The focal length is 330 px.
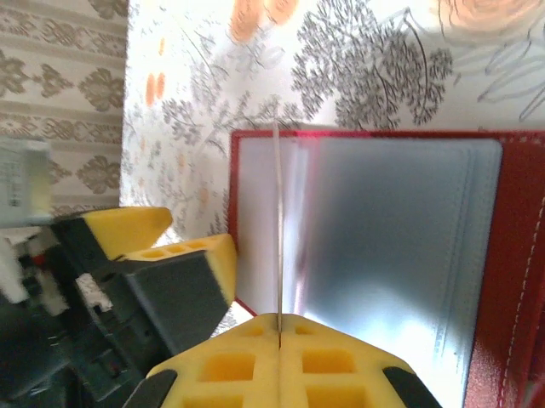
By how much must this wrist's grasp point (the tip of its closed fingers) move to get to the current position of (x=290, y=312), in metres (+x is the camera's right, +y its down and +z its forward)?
(0.007, 0.019, 0.073)

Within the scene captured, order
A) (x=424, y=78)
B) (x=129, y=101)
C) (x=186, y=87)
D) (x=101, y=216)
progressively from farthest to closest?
(x=129, y=101) > (x=186, y=87) > (x=101, y=216) > (x=424, y=78)

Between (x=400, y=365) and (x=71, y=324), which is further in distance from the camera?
(x=71, y=324)

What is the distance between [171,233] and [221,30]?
0.186 m

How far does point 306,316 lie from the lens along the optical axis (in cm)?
15.6

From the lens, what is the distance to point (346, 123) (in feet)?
0.443

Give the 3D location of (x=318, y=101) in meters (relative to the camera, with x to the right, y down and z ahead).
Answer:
(0.019, -0.046, 0.148)

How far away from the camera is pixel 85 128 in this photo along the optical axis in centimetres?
54.1

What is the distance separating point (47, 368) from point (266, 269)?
116mm

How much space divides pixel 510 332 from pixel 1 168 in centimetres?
19.6

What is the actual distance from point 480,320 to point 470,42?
8.0 centimetres

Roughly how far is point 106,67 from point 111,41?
0.137 ft

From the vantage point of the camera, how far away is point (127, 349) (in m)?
0.146

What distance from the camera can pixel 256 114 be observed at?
0.191 meters

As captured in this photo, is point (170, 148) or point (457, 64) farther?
point (170, 148)

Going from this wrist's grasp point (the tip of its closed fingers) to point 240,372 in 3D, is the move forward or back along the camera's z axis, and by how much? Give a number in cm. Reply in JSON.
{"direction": "back", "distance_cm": 2.1}

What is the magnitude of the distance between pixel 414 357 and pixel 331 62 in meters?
0.118

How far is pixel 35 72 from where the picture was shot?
48.4cm

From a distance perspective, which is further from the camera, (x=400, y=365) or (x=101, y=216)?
(x=101, y=216)

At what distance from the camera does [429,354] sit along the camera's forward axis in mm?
106

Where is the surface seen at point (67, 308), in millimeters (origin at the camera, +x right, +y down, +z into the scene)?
(-97, 49, 153)

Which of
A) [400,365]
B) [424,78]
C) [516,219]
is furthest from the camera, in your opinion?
[424,78]

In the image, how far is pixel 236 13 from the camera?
20.9 cm

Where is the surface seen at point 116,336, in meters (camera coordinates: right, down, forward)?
(-0.070, 0.059, 0.146)

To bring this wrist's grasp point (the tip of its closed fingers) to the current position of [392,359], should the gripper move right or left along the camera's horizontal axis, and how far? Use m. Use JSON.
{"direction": "right", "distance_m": 0.022}

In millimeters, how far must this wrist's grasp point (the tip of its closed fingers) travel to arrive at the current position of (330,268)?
53

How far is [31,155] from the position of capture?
0.495ft
